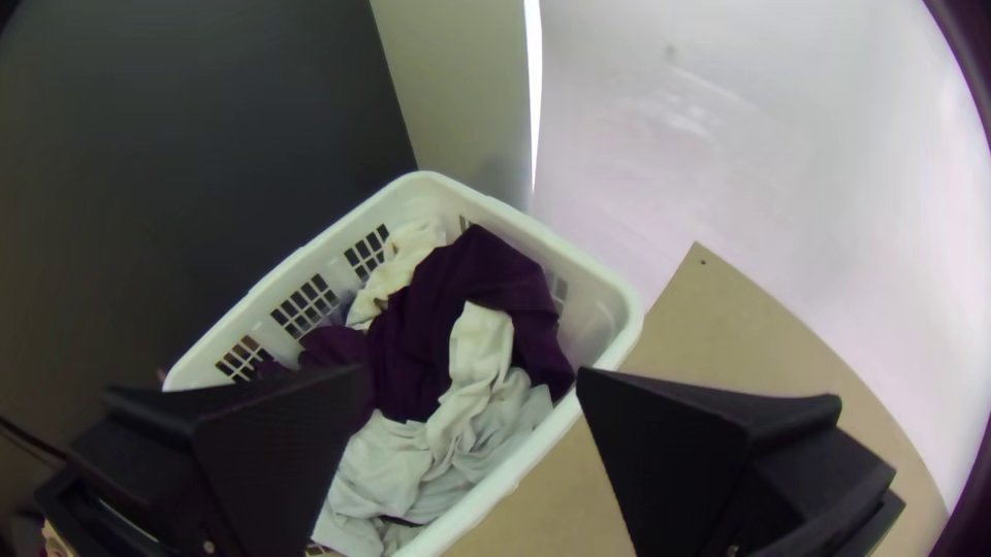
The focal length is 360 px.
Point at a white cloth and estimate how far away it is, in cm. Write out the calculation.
Pixel: (411, 242)
Edges: (347, 315), (437, 218)
Size in pixels = sqrt((437 - 347)^2 + (315 - 218)^2) = 132 px
Real size ≈ 20.5 cm
Depth = focal length * real size / size in pixels = 360 * 20.5 / 132 = 55.9 cm
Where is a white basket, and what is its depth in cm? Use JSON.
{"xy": [321, 273], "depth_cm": 49.8}
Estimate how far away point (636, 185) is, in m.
0.551
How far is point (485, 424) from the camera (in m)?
0.400
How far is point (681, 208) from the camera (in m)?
0.499
